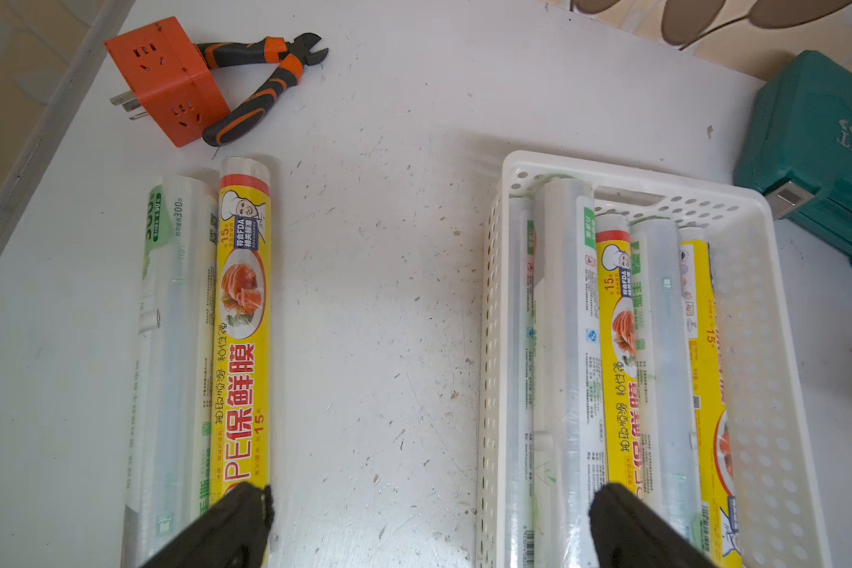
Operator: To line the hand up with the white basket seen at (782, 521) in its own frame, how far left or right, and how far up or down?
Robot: It's 279 mm right and 178 mm down in the gripper's frame.
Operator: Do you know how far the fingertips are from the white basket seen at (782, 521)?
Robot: The gap is 348 mm.
